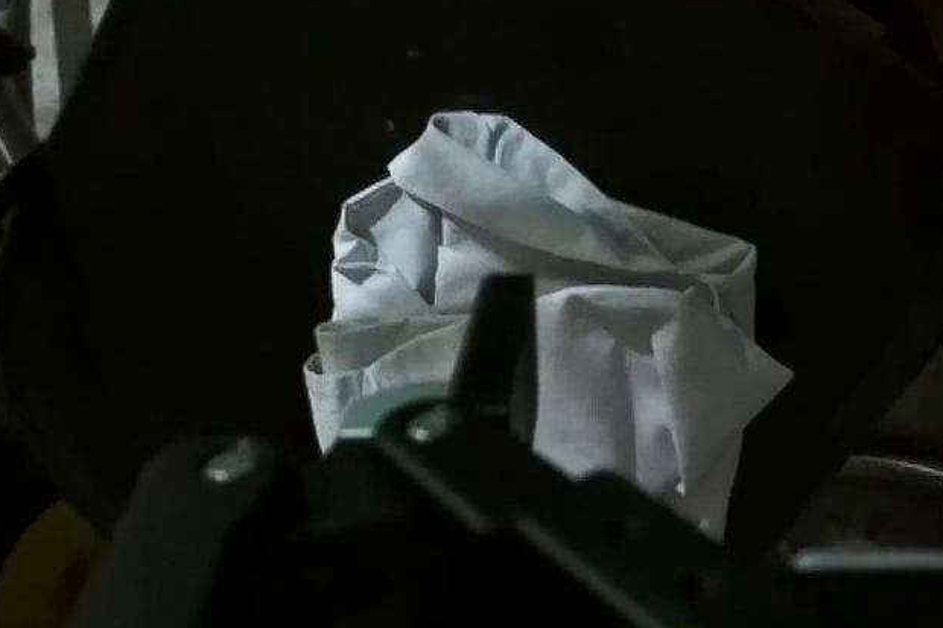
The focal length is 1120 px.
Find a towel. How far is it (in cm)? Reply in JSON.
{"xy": [656, 368], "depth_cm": 45.4}
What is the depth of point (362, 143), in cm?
49.8
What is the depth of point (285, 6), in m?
0.48
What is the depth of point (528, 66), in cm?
47.8
